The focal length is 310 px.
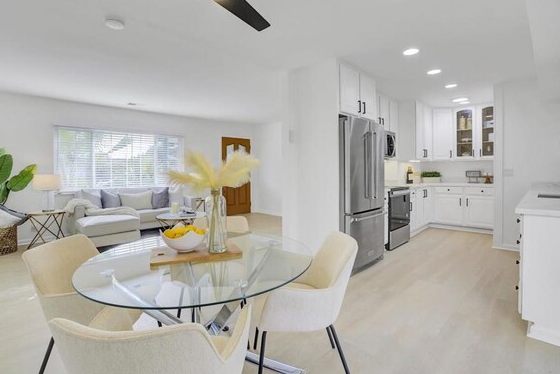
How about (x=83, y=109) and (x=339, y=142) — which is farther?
(x=83, y=109)

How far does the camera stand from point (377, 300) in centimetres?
284

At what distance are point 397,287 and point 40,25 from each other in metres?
4.05

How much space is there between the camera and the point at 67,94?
16.1ft

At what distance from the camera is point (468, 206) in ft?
18.2

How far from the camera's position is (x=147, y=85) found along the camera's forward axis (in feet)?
14.5

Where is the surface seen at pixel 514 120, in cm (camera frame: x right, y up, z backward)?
(334, 96, -442)

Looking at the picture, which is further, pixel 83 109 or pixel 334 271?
pixel 83 109

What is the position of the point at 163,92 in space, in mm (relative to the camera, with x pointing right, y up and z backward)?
(-1849, 1510, -4837)

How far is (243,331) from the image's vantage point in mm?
1136

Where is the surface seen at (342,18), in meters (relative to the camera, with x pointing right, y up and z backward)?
(0.50, 1.36, -2.46)

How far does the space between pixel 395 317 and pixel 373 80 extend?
2.90 m

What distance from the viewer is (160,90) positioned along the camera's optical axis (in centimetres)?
471

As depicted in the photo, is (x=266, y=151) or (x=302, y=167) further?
(x=266, y=151)

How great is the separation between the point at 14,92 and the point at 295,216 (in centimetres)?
489

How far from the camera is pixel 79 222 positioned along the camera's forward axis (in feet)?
15.1

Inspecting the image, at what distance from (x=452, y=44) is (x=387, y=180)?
2930 mm

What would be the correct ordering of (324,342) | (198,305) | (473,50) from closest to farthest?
1. (198,305)
2. (324,342)
3. (473,50)

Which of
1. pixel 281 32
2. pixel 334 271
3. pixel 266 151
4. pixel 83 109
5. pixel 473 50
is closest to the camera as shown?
pixel 334 271

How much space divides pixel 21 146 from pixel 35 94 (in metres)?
0.88

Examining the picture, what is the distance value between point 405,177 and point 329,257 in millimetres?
4732

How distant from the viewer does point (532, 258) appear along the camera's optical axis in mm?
2208

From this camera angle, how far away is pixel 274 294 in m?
1.51
